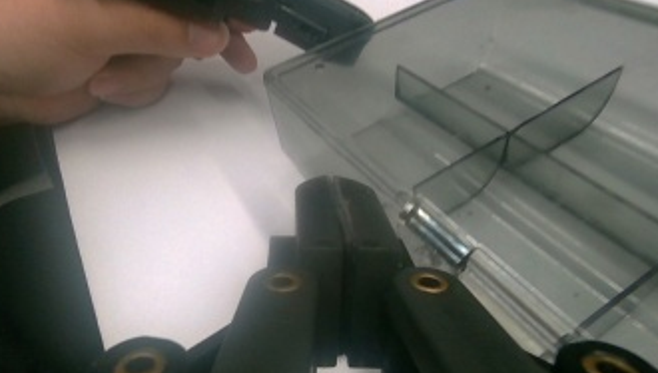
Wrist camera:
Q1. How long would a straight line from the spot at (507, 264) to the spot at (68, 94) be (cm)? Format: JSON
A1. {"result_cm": 21.5}

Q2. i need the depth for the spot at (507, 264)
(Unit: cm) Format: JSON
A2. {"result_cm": 14.9}

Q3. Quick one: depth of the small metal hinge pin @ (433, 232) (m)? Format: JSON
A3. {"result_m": 0.094}

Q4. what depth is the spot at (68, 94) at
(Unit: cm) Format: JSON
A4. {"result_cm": 21.2}

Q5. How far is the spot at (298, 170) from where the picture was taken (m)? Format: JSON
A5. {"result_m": 0.191}

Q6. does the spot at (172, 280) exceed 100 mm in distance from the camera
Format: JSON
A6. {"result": true}

